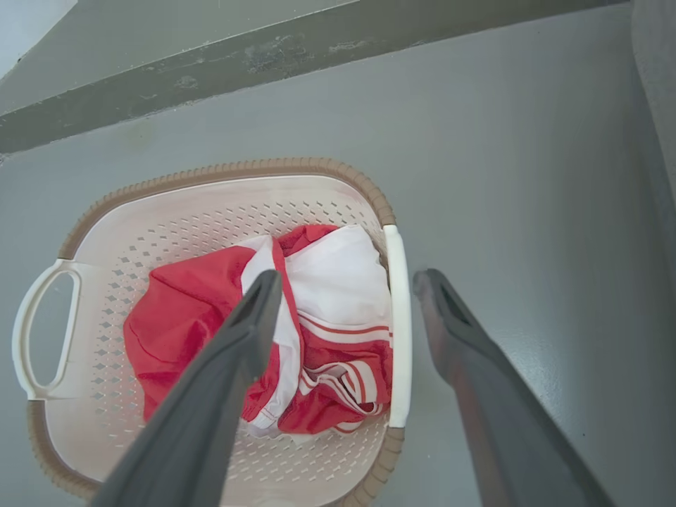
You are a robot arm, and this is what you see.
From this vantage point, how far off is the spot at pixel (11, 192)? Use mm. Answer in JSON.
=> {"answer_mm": 557}
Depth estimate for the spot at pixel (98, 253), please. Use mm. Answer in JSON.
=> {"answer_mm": 295}
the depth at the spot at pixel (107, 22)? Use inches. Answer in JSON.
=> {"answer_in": 19.2}
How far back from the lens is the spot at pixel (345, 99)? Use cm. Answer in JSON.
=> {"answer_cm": 41.0}
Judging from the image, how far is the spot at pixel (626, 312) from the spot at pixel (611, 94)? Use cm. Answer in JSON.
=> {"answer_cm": 21.3}
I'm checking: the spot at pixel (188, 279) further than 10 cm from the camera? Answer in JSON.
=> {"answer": true}
